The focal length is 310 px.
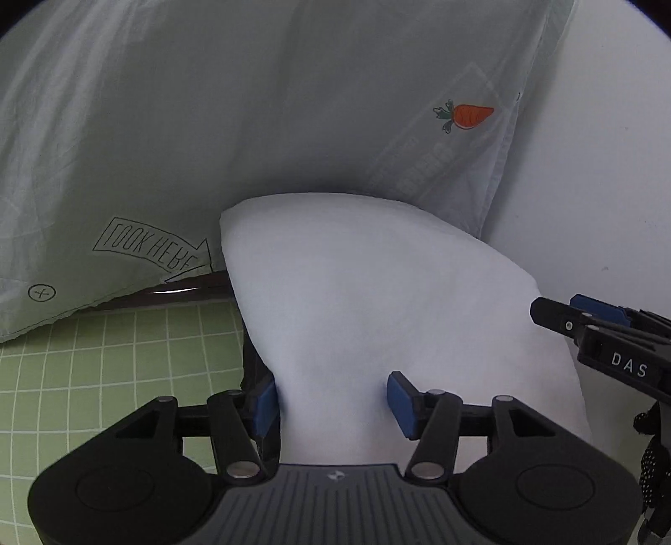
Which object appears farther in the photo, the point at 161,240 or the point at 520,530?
the point at 161,240

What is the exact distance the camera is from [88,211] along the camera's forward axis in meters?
0.17

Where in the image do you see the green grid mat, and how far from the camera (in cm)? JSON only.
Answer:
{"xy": [105, 365], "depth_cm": 25.3}

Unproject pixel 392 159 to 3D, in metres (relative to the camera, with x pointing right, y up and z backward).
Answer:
(0.047, 0.121, -0.229)

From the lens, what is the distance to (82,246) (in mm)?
180

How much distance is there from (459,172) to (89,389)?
0.42 m

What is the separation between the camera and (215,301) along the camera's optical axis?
34.6cm

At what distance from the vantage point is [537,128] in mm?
210

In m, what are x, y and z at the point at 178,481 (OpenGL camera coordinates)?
(-0.033, -0.036, -0.053)

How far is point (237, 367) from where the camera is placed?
302 millimetres

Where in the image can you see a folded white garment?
[369,302]

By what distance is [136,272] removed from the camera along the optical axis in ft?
0.70

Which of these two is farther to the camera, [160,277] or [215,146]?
[160,277]

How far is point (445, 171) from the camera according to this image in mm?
257

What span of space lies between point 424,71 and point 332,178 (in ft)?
0.37

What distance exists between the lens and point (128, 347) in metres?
0.28

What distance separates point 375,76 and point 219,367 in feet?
0.95

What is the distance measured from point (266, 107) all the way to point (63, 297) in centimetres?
23.0

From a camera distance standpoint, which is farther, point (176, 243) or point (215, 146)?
point (176, 243)
